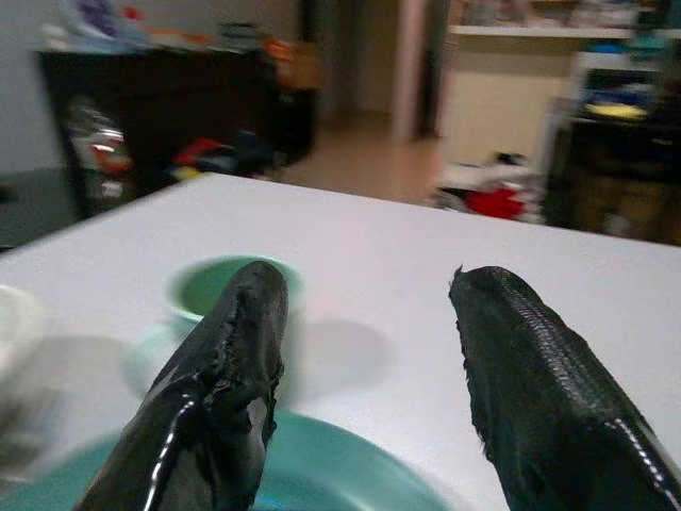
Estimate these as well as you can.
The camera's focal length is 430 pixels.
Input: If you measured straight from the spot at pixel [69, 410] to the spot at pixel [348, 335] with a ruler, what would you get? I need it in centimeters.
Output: 19.6 cm or so.
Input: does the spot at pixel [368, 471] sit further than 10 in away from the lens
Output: no
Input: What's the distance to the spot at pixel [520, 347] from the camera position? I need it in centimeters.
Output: 6.9 cm or so.
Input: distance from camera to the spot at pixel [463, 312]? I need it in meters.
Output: 0.094 m, roughly.
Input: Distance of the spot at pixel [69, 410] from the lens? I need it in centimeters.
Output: 27.2 cm.
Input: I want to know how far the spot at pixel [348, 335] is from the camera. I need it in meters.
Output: The camera is 0.354 m from the spot at pixel [348, 335].
